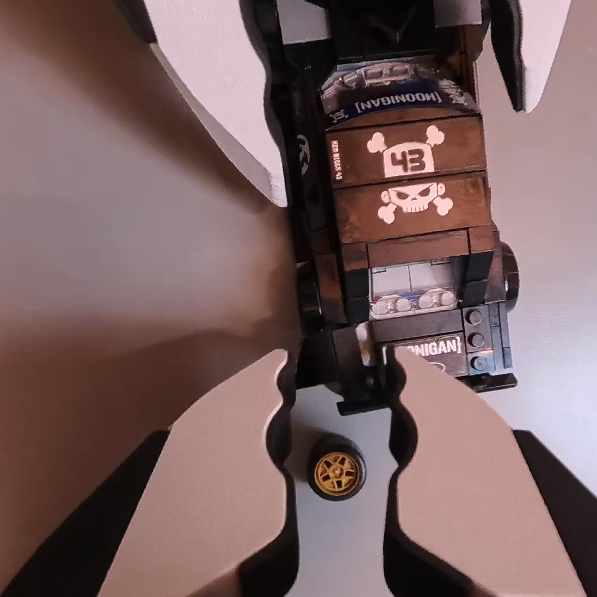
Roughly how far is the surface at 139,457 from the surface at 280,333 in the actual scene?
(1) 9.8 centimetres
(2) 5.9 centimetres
(1) 9.8 centimetres
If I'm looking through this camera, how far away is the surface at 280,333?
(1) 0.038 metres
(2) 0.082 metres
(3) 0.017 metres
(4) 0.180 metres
(4) 0.180 metres
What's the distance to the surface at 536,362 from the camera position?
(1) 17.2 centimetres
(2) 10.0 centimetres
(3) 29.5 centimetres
(1) 17.2 centimetres
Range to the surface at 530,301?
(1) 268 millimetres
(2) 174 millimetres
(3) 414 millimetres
(2) 174 millimetres
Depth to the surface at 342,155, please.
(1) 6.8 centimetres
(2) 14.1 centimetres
(2) 14.1 centimetres
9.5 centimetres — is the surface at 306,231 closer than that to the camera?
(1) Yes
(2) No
(2) No
